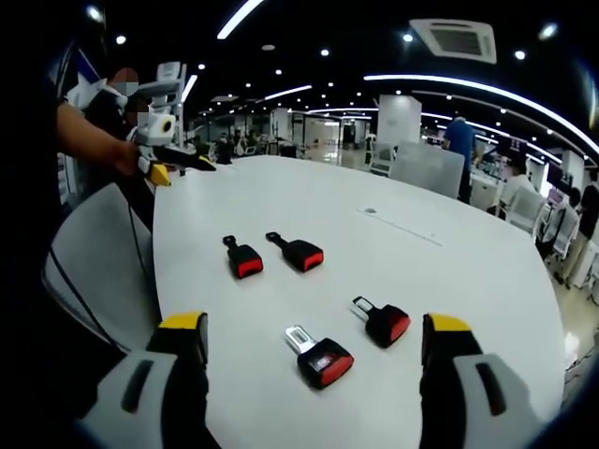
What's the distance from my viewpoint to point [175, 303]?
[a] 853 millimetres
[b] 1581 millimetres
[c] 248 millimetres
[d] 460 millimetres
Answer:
[c]
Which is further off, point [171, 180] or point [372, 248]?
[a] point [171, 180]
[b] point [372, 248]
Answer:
[a]
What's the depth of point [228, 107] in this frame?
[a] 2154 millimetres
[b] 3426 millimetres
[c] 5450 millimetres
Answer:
[c]
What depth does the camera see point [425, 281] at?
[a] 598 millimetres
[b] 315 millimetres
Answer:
[b]
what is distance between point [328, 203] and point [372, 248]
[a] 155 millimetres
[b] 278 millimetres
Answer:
[b]
